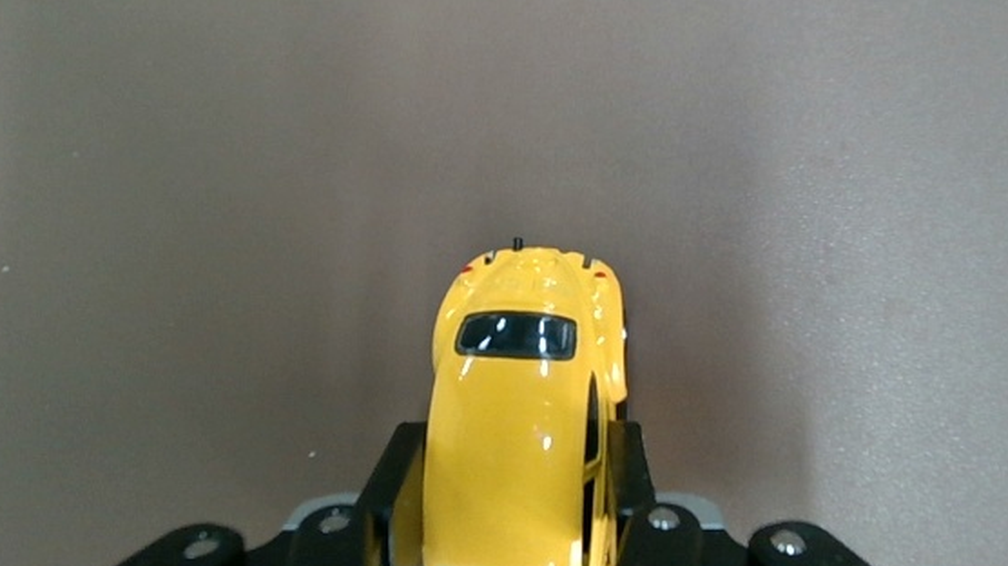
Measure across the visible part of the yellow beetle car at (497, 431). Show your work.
Actual size ≈ 3.6 cm
Edge pixels: (427, 428), (607, 438)
Apparent size = √((607 − 427)² + (438 − 428)²) = 180 px
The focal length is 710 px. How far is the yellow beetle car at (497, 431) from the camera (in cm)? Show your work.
Depth = focal length × actual size / apparent size = 710 × 3.6 / 180 = 14.2 cm
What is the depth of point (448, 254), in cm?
18.7
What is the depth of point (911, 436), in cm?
16.0
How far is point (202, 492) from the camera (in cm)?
19.2
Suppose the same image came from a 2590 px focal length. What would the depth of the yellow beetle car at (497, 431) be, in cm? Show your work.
Depth = focal length × actual size / apparent size = 2590 × 3.6 / 180 = 51.8 cm
